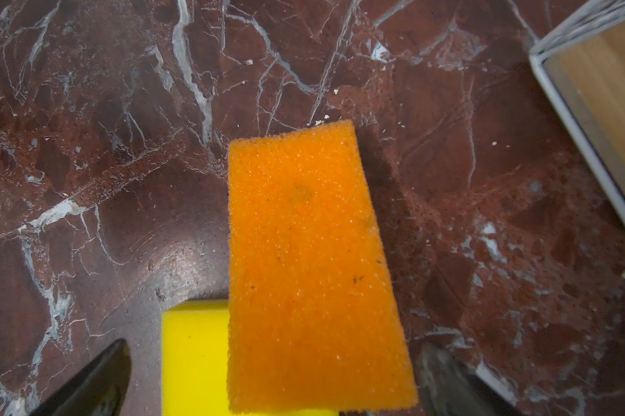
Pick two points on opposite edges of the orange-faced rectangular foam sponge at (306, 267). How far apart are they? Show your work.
Real size ~ 6.7 cm
Edge pixels: (229, 271), (386, 264)
Apparent size = sqrt((386 - 229)**2 + (271 - 264)**2) = 157 px
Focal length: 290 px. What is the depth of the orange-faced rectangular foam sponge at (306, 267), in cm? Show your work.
Depth = focal length * real size / apparent size = 290 * 6.7 / 157 = 12.4 cm
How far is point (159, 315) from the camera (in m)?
0.174
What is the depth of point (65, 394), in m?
0.070
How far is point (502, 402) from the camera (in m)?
0.067
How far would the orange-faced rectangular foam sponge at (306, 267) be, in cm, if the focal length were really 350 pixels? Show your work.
Depth = focal length * real size / apparent size = 350 * 6.7 / 157 = 14.9 cm
